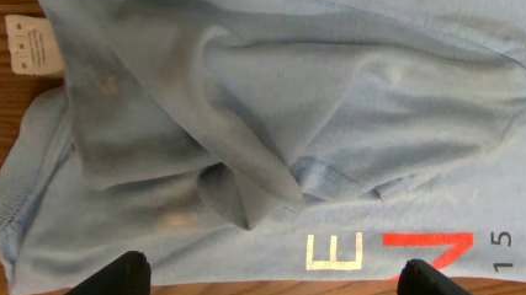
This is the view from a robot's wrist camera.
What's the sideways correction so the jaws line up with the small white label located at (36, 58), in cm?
10.9 centimeters to the left

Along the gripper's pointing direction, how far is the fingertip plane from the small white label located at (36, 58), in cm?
10.6 centimeters

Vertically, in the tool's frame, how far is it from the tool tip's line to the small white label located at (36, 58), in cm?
2.3 centimeters up

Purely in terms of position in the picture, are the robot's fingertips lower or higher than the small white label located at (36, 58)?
lower

